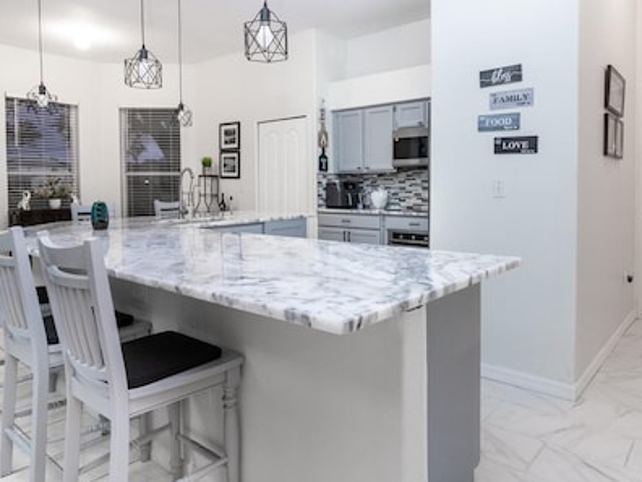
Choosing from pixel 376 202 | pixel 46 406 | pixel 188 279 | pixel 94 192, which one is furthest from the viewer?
pixel 94 192

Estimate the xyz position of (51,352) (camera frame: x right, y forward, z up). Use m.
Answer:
(-1.00, 1.89, -0.41)

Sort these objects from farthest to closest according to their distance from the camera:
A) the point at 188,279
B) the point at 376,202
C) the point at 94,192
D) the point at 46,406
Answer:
the point at 94,192 > the point at 376,202 > the point at 46,406 > the point at 188,279

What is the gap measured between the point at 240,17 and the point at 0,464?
438 cm

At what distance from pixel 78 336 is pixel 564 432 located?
2143mm

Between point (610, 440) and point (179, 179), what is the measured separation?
19.7ft

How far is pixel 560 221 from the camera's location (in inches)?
106

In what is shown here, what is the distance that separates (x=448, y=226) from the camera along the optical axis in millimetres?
3185

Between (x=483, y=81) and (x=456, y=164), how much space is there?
20.2 inches

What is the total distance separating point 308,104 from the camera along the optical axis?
5.48 meters

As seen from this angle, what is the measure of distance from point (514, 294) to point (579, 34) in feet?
4.77

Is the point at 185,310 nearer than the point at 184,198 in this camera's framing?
Yes

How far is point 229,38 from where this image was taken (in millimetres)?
5706

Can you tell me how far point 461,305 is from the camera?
5.51ft

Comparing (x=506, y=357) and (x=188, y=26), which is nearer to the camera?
(x=506, y=357)

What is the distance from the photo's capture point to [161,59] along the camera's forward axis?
649 centimetres

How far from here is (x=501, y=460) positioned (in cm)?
217

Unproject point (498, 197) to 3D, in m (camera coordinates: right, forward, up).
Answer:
(1.05, 2.94, 0.26)

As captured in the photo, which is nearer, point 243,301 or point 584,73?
point 243,301

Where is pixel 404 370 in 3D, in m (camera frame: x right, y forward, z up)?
(0.21, 1.26, -0.32)

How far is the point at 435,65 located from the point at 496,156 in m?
0.71

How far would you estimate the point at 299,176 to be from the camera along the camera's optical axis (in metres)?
5.66

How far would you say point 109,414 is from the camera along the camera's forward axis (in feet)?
4.73
